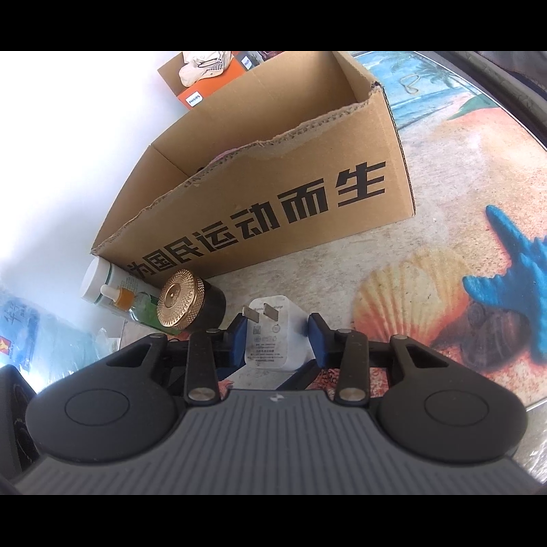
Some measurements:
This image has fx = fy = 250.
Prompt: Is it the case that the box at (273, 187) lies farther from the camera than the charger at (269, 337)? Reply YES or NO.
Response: YES.

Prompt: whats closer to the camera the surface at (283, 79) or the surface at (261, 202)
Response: surface at (261, 202)

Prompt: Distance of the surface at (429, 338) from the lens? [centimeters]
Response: 13.2

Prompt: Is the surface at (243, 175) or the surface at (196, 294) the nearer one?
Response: surface at (243, 175)

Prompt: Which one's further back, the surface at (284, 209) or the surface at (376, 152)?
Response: surface at (284, 209)

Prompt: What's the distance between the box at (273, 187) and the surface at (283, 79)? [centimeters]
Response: 21.2

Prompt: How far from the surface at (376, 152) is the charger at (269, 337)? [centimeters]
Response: 11.6

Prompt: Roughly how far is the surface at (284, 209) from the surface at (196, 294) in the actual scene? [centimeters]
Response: 10.2

